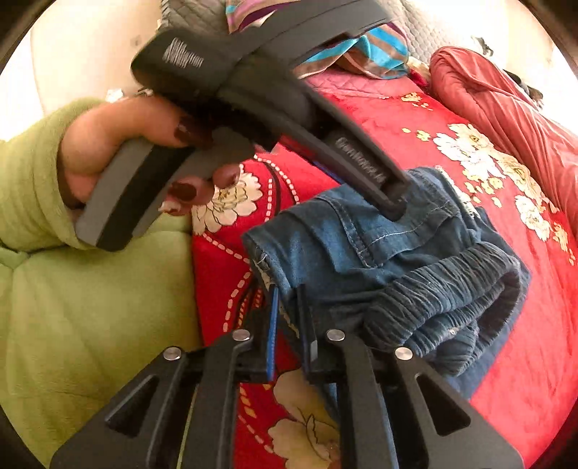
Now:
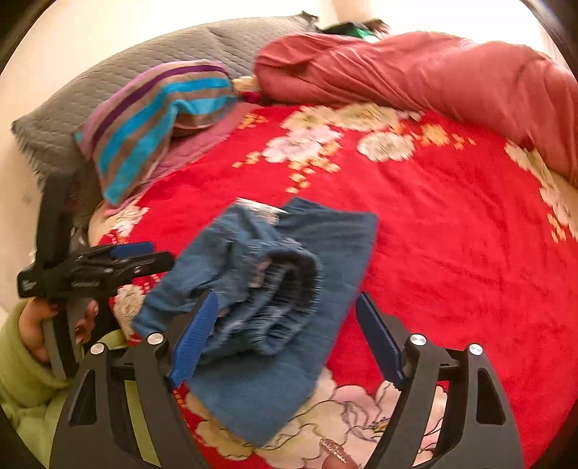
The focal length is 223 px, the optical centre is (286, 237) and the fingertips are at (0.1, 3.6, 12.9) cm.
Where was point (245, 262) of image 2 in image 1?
[489, 265]
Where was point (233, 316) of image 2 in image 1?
[450, 320]
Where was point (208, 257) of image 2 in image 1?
[409, 216]
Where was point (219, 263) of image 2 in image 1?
[423, 230]
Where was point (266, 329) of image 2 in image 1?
[473, 348]
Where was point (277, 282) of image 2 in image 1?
[494, 300]
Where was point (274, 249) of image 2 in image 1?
[512, 265]
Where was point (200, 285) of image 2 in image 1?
[405, 252]
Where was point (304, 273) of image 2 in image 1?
[501, 301]
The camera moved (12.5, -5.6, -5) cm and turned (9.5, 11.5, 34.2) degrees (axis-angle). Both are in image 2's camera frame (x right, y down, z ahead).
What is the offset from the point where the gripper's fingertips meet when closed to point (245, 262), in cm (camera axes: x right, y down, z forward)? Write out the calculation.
Same point in image 1: (489, 265)
Lens distortion: too large to triangulate
Estimated depth ≈ 16.6 cm
Right of the camera = (x - centre x) × depth / focal length = (245 - 286) × 16.6 / 223 = -3.1 cm
Down from the camera = (y - centre y) × depth / focal length = (262 - 237) × 16.6 / 223 = 1.9 cm
Offset = (right, down, depth) - fingertips = (-3.1, 1.9, 16.6) - (0.1, 3.6, 12.9) = (-3.2, -1.7, 3.7) cm
Between the fingers? no
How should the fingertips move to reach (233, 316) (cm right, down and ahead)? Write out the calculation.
Same point in image 1: (450, 320)
Lens distortion: too large to triangulate
Estimated depth ≈ 15.2 cm
Right of the camera ≈ -3.9 cm
Down from the camera ≈ 5.8 cm
Offset = (right, down, depth) - fingertips = (-3.9, 5.8, 15.2) - (0.1, 3.6, 12.9) = (-4.0, 2.2, 2.3) cm
Between the fingers? no
